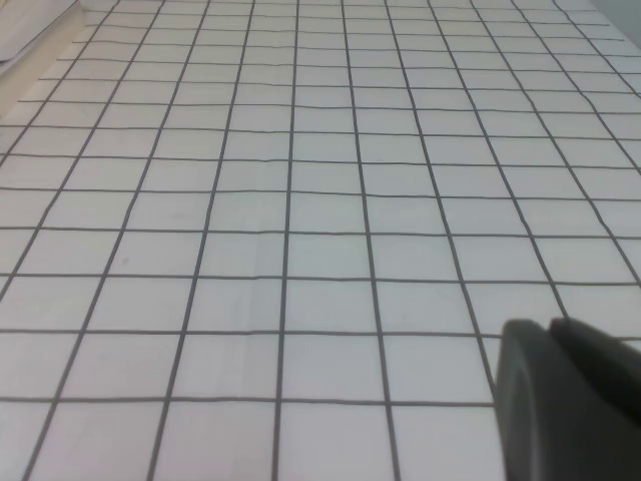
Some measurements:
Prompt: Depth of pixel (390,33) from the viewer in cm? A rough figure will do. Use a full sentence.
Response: In this image, the depth of pixel (390,33) is roughly 58 cm.

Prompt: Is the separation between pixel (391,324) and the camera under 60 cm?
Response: yes

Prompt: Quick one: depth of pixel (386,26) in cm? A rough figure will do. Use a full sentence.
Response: Measured from the camera, pixel (386,26) is 59 cm away.

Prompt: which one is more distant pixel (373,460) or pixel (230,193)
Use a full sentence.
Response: Checking pixel (373,460) against pixel (230,193), the farther from the camera turns out to be pixel (230,193).

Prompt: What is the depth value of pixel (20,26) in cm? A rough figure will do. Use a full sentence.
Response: From the viewpoint of this photo, pixel (20,26) is 46 cm away.

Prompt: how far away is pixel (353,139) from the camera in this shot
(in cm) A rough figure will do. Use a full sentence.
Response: Pixel (353,139) is at a depth of 43 cm.

